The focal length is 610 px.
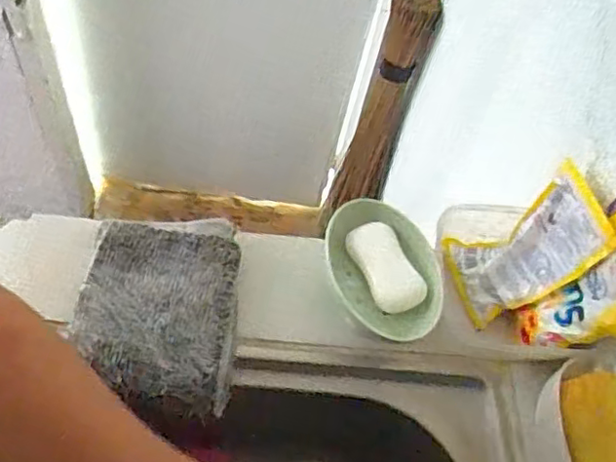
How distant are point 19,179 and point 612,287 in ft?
3.706

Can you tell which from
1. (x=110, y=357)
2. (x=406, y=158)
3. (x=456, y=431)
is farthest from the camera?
(x=406, y=158)

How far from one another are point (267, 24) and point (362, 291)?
0.739 meters

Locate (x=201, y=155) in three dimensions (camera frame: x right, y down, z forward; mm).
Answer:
(-250, -177, 1413)

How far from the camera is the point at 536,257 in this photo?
1.670 feet

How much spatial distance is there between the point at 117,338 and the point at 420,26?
723 millimetres

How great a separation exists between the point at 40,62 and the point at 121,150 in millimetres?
456

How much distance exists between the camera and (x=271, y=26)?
3.591 ft

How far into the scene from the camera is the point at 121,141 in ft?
4.611

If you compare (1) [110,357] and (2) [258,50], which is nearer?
(1) [110,357]

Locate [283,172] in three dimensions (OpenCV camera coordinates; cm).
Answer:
(-5.8, -13.5, 140.0)

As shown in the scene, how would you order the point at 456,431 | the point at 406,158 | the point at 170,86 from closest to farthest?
the point at 456,431, the point at 406,158, the point at 170,86

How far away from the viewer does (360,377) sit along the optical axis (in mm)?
501

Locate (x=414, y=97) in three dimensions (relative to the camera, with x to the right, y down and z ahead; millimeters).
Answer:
(182, -229, 1062)

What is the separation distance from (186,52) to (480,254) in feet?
2.834

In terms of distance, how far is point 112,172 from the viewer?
145.0 cm

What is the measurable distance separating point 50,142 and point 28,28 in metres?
0.268

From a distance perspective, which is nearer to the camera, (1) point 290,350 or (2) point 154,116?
(1) point 290,350

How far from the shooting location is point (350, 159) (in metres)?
1.242

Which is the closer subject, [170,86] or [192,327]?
[192,327]

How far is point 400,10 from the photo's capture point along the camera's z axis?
3.093 ft

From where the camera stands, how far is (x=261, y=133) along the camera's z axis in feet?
4.379

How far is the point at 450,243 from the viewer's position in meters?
0.548
